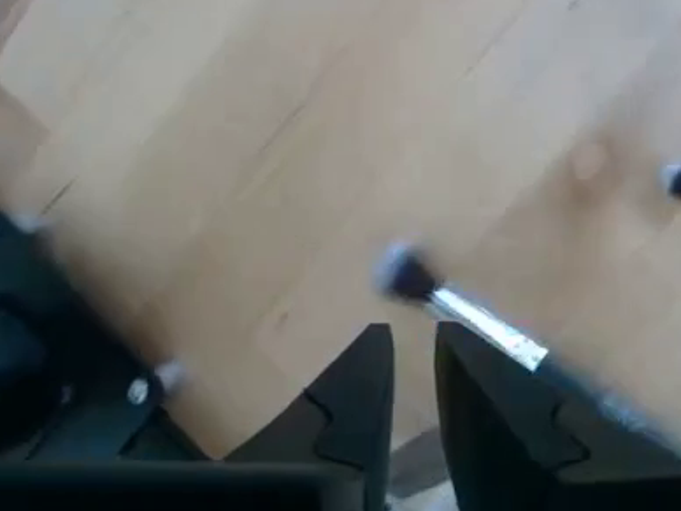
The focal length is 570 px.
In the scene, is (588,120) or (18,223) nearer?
(588,120)

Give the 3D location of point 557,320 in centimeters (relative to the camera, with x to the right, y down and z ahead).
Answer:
(8.4, 2.5, 22.1)

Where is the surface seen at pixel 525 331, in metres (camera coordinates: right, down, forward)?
(0.073, 0.030, 0.224)

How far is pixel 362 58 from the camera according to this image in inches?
9.17

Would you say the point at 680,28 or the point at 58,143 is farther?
the point at 58,143

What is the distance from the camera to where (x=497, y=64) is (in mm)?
219

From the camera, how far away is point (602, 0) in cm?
20.8

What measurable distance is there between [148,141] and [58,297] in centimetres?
8.1

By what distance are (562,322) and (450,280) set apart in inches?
1.81

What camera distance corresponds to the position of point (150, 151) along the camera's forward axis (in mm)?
262

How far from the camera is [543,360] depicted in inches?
8.78

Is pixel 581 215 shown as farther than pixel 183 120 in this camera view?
No

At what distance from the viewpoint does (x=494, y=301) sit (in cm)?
22.6

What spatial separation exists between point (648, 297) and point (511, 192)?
64mm

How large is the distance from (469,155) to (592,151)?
1.79 inches

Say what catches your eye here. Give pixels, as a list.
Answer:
- brush (467, 316)

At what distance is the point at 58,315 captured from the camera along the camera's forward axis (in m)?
0.256

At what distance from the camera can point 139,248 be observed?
26.7 centimetres
